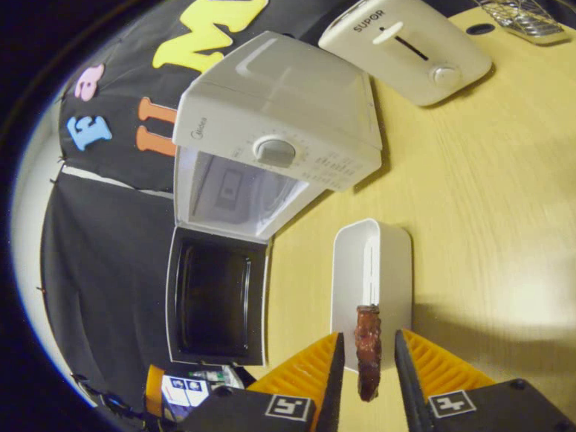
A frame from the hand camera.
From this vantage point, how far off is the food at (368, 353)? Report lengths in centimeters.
10.7cm.
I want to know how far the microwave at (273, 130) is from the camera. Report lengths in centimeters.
23.2cm.
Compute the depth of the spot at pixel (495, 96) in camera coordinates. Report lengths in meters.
0.154m.
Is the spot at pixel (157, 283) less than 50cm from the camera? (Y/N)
N.
